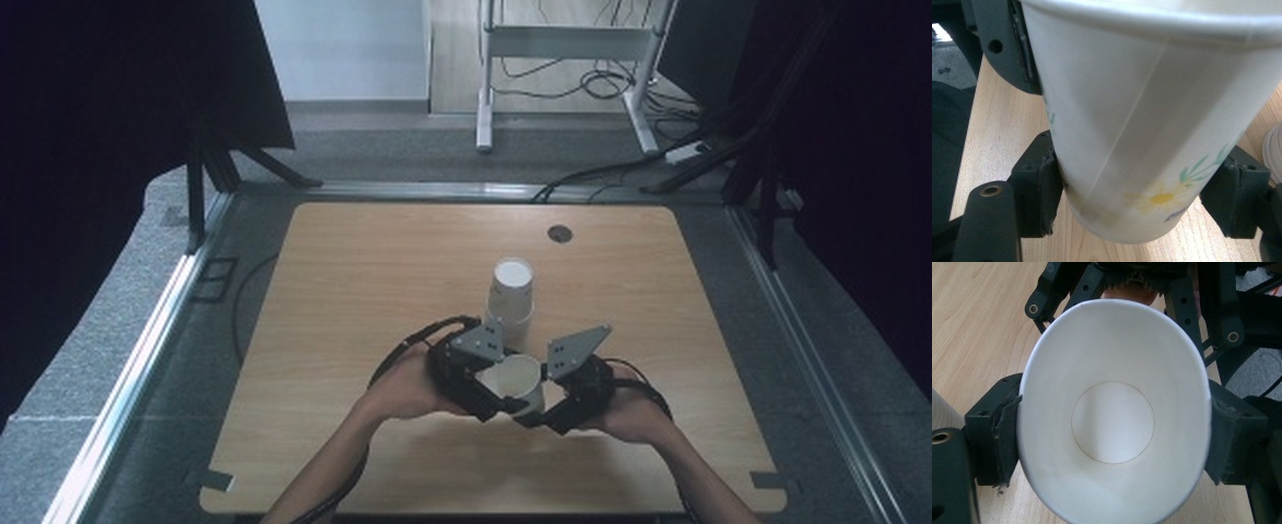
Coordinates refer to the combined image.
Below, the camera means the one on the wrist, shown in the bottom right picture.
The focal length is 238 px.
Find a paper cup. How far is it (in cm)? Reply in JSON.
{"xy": [1115, 420], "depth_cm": 10.5}
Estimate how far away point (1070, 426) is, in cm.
10.3
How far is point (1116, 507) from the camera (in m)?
0.084
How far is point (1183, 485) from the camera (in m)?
0.079
